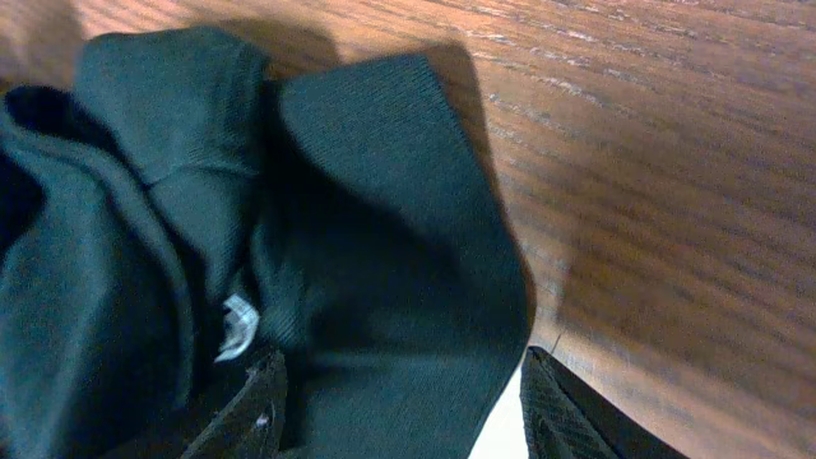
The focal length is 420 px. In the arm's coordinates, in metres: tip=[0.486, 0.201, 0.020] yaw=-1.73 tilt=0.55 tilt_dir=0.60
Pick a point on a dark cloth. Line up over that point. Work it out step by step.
Dark cloth: pixel (287, 193)
Where the gripper would land: (428, 356)
Gap right in the image ≈ -0.042 m
Gap up in the image ≈ 0.043 m
Image right, in the arm's axes = (cos(yaw), sin(yaw)) = (cos(-1.73), sin(-1.73)) = (-0.159, -0.987)
Image up, in the arm's axes = (-sin(yaw), cos(yaw)) = (0.987, -0.159)
Move = gap right × image right + gap up × image up = -0.042 × (-0.159, -0.987) + 0.043 × (0.987, -0.159) = (0.049, 0.035) m
Target = tip + move = (0.486, 0.201) + (0.049, 0.035) = (0.535, 0.236) m
Distance to move = √(0.049² + 0.035²) = 0.060 m
Already lined up (within 0.02 m)? 0.060 ≥ 0.02, so no
